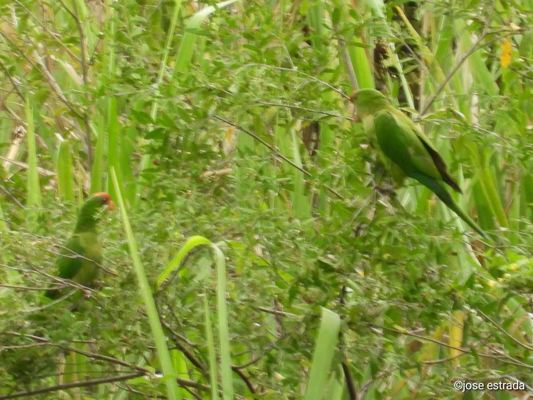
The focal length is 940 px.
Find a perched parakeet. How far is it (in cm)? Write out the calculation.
Pixel: (405, 149)
Edges: (355, 92), (485, 237)
Apparent size = sqrt((485 - 355)^2 + (237 - 92)^2) = 195 px
Physical size: about 31.0 cm
Depth = focal length * physical size / apparent size = 940 * 31.0 / 195 = 149.4 cm
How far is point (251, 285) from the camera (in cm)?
138.4
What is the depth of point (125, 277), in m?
1.39
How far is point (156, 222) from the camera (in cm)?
142.6
